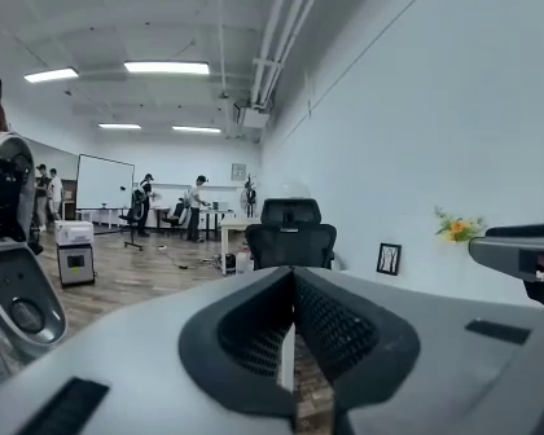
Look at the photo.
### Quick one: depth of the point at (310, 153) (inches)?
81.1

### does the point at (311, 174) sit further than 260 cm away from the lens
no

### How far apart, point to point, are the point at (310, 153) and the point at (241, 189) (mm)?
3301

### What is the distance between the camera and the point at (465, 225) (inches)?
18.4

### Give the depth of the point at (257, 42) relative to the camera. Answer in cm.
220.3

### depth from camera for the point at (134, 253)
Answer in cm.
358.0

